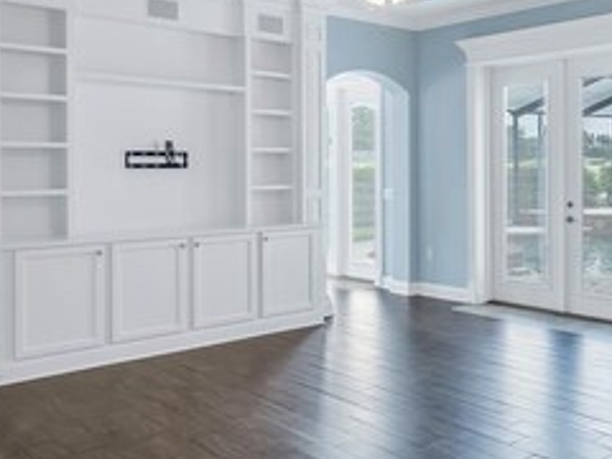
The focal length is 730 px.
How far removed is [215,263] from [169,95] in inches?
55.9

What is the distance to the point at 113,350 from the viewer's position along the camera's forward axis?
5.66m

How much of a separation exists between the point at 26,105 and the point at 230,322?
216cm

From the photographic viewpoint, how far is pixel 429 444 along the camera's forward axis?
365cm

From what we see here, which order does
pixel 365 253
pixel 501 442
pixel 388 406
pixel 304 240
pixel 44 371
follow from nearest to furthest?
pixel 501 442 → pixel 388 406 → pixel 44 371 → pixel 304 240 → pixel 365 253

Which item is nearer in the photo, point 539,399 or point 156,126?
point 539,399

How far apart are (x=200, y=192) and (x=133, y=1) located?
158 centimetres

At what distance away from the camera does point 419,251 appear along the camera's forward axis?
26.1ft

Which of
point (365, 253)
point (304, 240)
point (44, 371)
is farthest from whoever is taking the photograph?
point (365, 253)

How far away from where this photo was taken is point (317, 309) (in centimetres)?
668

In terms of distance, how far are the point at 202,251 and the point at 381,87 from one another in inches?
131

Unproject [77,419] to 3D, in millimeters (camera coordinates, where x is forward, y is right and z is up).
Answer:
(4462, -1186, -1034)

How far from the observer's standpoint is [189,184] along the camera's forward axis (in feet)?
21.1

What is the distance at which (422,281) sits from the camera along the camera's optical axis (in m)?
7.95

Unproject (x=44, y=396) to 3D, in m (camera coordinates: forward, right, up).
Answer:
(4.95, -1.50, -1.00)

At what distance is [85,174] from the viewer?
595 cm

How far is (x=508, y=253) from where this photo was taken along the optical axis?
718 centimetres

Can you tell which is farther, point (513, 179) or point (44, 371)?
point (513, 179)

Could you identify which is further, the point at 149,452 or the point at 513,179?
the point at 513,179

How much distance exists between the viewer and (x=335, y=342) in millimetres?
5918

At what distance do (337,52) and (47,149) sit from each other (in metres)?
2.90

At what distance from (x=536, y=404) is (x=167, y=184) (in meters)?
3.54

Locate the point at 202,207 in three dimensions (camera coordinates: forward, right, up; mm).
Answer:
(6509, -797, 191)
